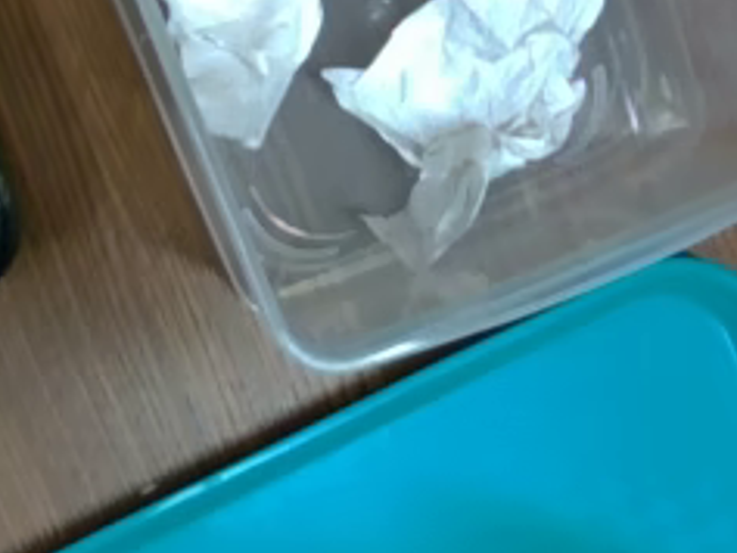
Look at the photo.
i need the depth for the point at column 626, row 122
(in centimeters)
40.8
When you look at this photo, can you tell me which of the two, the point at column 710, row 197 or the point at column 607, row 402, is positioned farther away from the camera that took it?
point at column 607, row 402
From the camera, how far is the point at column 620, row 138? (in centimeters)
40.7
